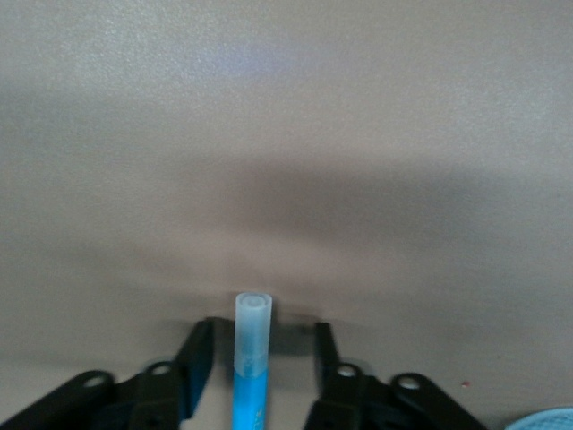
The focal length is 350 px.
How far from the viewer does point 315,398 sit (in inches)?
6.70

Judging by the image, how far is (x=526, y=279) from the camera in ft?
0.508

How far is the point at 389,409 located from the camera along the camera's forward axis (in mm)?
103

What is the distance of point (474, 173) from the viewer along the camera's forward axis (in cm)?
14.2

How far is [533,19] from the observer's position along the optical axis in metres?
0.127

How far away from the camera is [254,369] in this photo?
0.504 feet

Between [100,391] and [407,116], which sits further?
[407,116]

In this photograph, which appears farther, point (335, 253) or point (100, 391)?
point (335, 253)

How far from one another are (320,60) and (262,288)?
97 millimetres

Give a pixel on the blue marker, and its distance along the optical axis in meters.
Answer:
[250,373], 0.154 meters

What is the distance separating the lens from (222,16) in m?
0.126

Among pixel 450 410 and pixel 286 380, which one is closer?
pixel 450 410

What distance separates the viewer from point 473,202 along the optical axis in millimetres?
145

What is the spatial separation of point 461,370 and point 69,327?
7.36 inches

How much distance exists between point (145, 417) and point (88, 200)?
9.3 cm

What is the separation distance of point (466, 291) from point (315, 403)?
0.098 m

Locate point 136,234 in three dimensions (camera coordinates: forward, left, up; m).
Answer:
(0.147, 0.065, -0.008)

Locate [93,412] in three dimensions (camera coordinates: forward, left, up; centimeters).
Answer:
(9.9, 5.6, -5.7)
